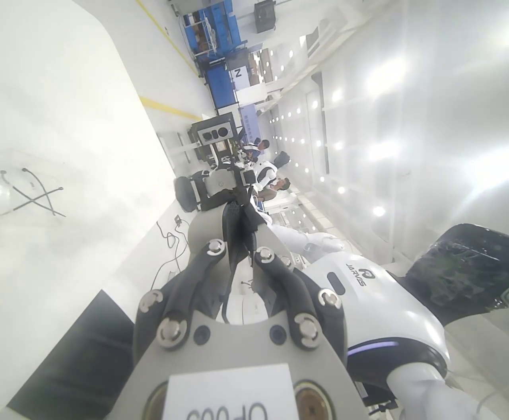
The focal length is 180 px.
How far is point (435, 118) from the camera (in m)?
2.783
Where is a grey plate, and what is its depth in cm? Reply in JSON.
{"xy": [239, 337], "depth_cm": 5.8}
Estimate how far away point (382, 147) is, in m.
3.734
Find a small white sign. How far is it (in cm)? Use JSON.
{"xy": [237, 73], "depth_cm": 549.3}
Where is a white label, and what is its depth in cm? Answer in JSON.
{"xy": [231, 397], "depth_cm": 4.7}
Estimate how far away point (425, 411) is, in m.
0.290
